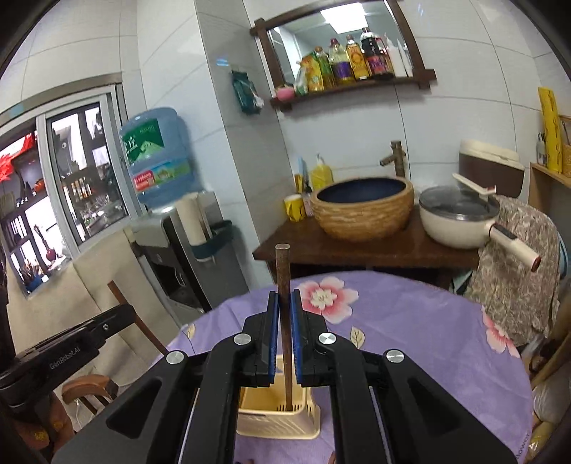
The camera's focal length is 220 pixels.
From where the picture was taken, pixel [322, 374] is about 62mm away.
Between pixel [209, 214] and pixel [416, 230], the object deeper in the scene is pixel [209, 214].
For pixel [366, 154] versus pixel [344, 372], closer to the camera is pixel [344, 372].
